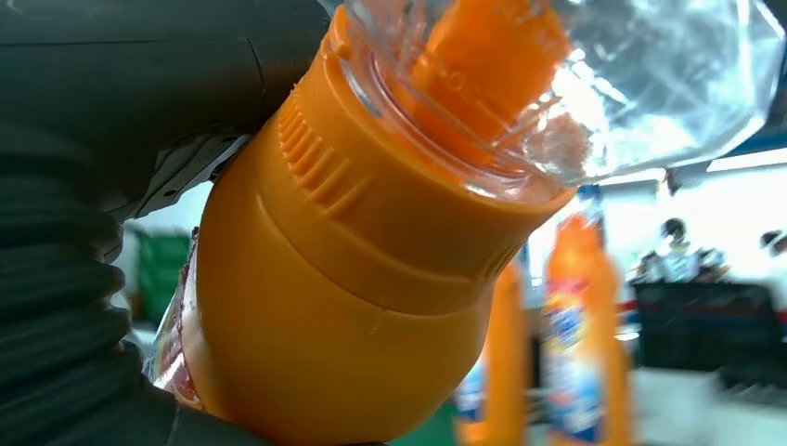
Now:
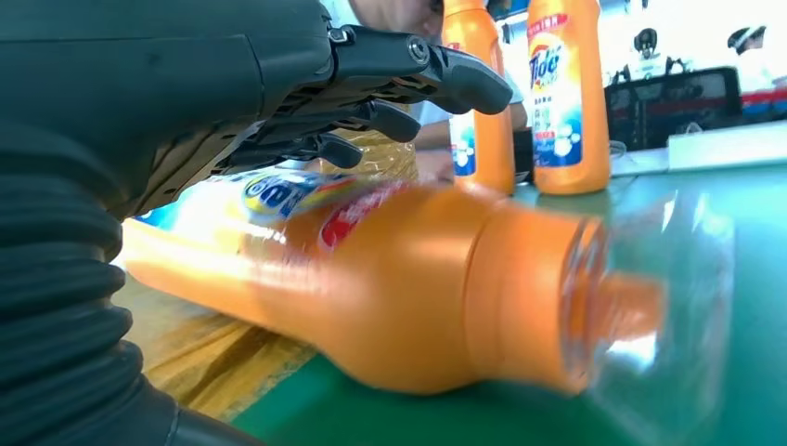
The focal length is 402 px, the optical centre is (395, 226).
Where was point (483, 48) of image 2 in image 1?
[502, 289]
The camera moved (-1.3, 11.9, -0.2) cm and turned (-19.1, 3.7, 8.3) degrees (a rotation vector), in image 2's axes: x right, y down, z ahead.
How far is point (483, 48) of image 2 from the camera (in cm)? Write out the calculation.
In image 1: (502, 289)
Lens distortion: small
With the camera's turn undone = (502, 289) rotated by (19.1, -3.7, -8.3) degrees = (474, 140)
Disparity in y = 140 − 48 = 92 px
Pixels from centre = 140 − 226 = -86 px
Depth = (focal length × move down − pixels from centre × move ahead) ÷ disparity = (402 × 11.9 − (-86) × (-0.2)) ÷ 92 = (4783.8 − 17.2) ÷ 92 = 4766.6 ÷ 92 = 51.8 cm
